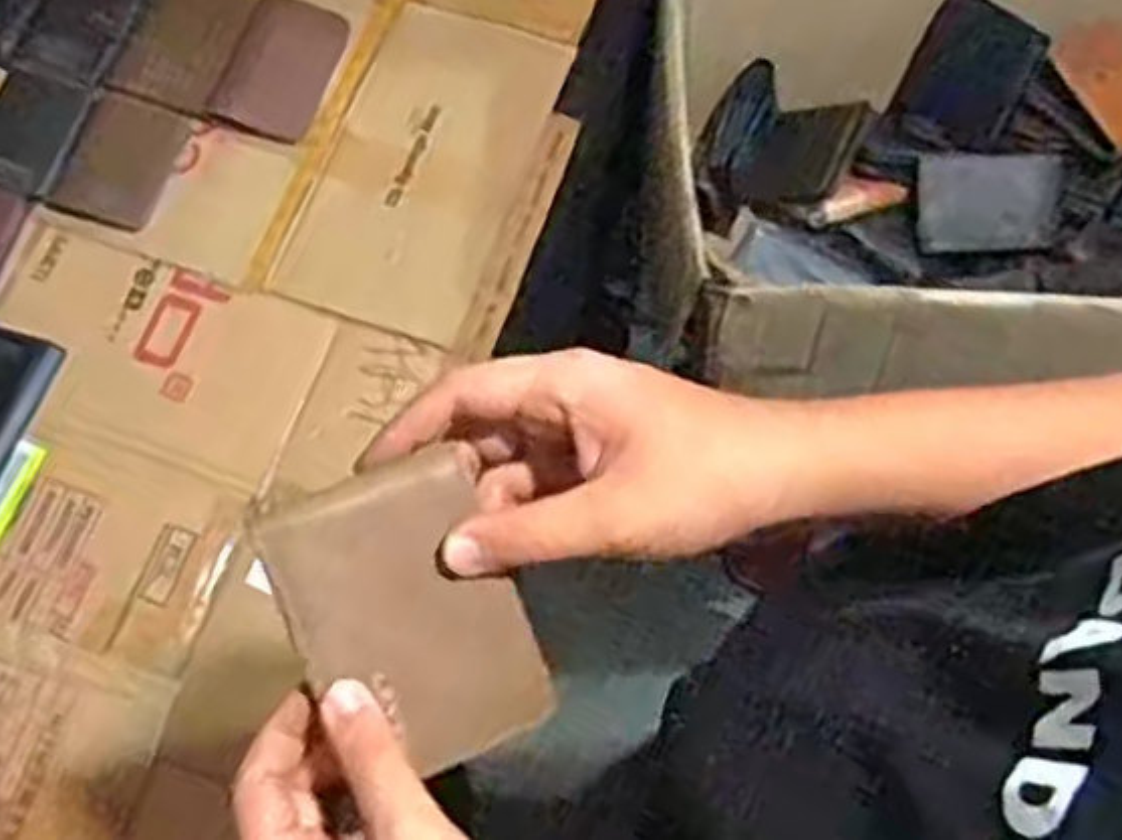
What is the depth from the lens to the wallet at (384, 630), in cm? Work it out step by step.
Edge pixels: (353, 474), (465, 761)
Real span across the line of sight ≈ 11.3 cm
Span in pixels = √((465 − 353)² + (761 − 474)²) = 308 px
Focal length ≈ 1220 px
Distance from the camera = focal length × real span ÷ span in pixels = 1220 × 11.3 ÷ 308 = 44.8 cm
